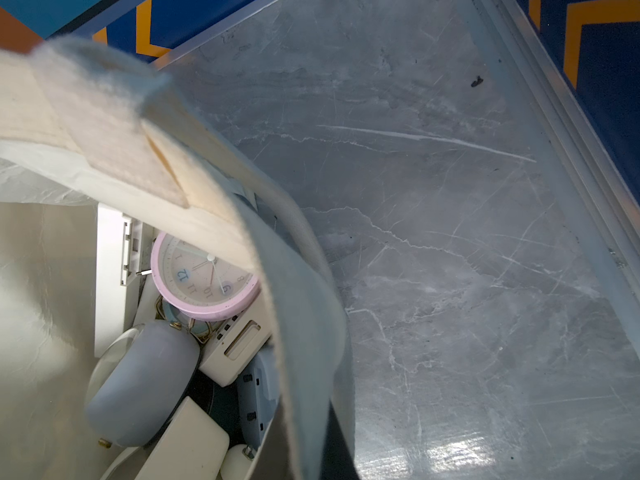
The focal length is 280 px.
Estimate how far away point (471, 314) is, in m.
0.272
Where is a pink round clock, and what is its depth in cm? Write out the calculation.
Position in the image: (202, 285)
Opposite edges: (151, 261), (246, 307)
Span in pixels = sqrt((246 - 151)^2 + (307 - 261)^2) = 106 px
Actual span: about 8.2 cm
Distance from the camera = focal length * actual span / span in pixels = 280 * 8.2 / 106 = 21.7 cm
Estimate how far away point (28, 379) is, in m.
0.241
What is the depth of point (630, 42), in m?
0.250
